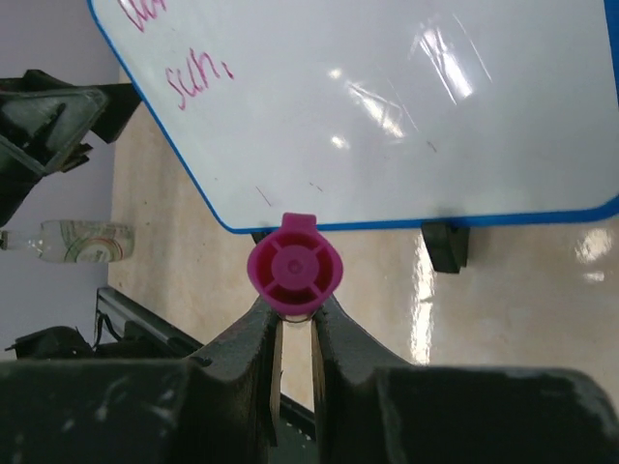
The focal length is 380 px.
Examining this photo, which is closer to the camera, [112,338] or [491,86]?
[491,86]

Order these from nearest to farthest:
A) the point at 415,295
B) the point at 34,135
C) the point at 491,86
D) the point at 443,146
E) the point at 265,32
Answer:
the point at 491,86 < the point at 443,146 < the point at 265,32 < the point at 415,295 < the point at 34,135

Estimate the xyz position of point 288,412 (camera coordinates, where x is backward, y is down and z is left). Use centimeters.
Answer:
(-31.0, 14.6, 1.7)

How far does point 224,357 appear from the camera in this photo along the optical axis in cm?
7.7

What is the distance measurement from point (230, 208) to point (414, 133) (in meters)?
0.190

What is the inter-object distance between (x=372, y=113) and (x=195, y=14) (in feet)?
0.393

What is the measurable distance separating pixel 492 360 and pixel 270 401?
0.154 m

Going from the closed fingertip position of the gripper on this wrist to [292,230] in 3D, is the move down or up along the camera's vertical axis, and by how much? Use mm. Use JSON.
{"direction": "up", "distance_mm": 21}

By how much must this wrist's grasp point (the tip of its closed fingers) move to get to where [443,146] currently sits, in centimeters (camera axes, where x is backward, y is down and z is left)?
(-1.5, -5.9, -6.2)

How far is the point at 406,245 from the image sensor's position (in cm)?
23.4

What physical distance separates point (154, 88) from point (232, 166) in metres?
0.086

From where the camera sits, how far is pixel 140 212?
0.596 m

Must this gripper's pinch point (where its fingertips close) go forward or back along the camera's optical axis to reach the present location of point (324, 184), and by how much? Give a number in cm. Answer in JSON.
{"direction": "forward", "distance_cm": 7.8}

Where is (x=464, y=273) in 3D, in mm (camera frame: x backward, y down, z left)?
(-206, 21, -85)

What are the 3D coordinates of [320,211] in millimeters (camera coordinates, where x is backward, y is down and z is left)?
(-244, -15, -7)

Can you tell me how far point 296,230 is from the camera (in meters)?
0.078

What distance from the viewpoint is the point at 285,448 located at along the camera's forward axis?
1.011 feet

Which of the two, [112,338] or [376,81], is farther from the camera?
[112,338]

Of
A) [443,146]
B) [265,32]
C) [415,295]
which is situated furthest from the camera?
[415,295]

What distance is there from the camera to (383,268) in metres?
0.246

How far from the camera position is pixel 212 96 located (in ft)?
0.801

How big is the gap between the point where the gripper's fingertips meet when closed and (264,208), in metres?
0.145

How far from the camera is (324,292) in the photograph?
0.073 meters

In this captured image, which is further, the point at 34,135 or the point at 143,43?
the point at 34,135

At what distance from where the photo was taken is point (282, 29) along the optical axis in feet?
0.590

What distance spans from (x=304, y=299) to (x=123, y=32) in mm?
279

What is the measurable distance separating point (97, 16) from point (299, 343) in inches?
11.41
